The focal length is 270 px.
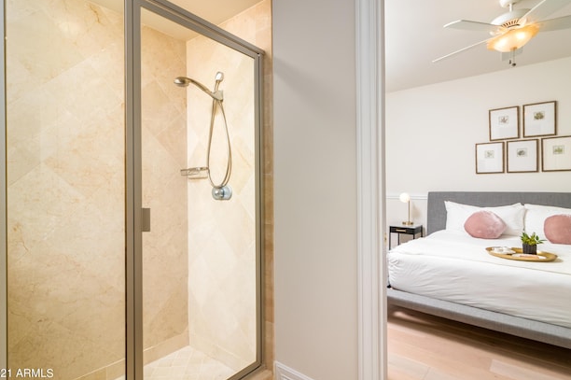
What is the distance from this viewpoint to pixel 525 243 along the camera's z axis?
2.26m

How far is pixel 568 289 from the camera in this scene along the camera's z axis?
1.75m

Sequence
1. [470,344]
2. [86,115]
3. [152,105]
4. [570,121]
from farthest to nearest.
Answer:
[570,121] > [470,344] > [86,115] > [152,105]

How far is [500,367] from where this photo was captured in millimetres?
1848

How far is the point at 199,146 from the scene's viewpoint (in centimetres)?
166

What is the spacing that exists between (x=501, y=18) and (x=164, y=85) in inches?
101

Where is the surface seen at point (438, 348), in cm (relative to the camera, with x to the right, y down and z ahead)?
(116, 121, 208)

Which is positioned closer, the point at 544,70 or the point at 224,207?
the point at 224,207

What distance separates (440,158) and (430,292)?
252cm

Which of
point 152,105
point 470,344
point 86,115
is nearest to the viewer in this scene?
point 152,105

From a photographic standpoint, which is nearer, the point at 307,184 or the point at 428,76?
the point at 307,184

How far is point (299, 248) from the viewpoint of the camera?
1530 millimetres

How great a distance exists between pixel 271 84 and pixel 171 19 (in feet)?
2.02

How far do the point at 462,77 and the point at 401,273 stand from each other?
10.0ft

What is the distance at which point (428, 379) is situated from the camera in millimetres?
1746

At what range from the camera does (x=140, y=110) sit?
1.23 metres

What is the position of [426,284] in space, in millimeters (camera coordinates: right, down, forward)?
(1178, 784, 2272)

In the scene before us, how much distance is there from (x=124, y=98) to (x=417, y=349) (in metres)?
2.50

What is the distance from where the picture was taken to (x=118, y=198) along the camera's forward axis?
162cm

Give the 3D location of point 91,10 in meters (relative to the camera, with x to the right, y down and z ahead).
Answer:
(-1.07, -0.99, 1.52)

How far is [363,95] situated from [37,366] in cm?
215

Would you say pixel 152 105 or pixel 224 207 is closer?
pixel 152 105

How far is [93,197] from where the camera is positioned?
5.44 feet
